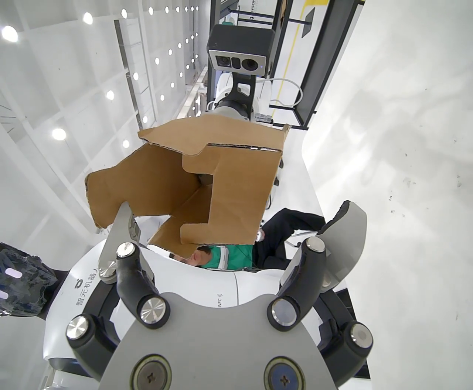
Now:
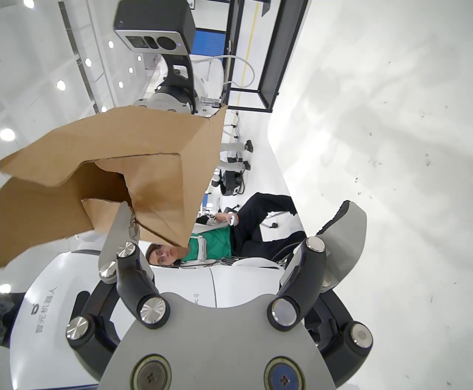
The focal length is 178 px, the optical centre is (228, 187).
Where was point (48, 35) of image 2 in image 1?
[103, 49]
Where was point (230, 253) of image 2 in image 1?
[251, 266]
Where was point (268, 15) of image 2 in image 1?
[308, 36]
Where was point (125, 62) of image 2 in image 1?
[168, 78]
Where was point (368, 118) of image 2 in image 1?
[405, 140]
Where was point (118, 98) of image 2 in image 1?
[159, 109]
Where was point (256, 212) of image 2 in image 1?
[282, 228]
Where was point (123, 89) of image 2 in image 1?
[164, 102]
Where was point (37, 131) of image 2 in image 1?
[86, 133]
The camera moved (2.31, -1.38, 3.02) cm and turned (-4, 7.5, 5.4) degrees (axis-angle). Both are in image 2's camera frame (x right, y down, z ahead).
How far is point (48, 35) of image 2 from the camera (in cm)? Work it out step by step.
Same point in image 1: (103, 49)
Lens distortion: too large to triangulate
Depth: about 257.7 cm
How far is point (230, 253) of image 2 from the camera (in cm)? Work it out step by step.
Same point in image 1: (251, 266)
Lens distortion: small
Corrected for the turn = (251, 266) rotated by (4, -7.5, -5.4) degrees = (234, 249)
Shift in x = 234 - 230 = 4 px, too small to triangulate
Depth: about 122.6 cm
